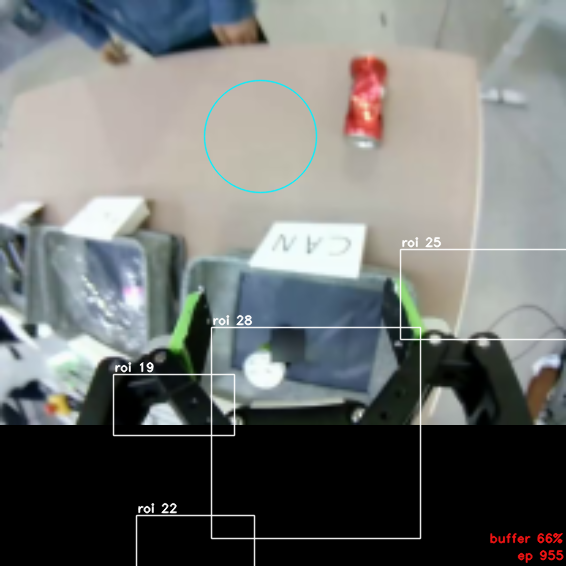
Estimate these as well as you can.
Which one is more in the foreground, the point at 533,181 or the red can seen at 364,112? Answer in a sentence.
The closer one is the red can seen at 364,112.
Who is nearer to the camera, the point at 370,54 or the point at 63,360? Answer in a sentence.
The point at 370,54 sits closer.
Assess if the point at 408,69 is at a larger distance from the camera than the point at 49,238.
no
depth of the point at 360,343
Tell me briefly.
429 millimetres from the camera.
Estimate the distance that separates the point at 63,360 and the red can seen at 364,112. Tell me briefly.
Somewhere around 962 millimetres.
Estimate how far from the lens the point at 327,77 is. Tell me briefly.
455 millimetres or so.
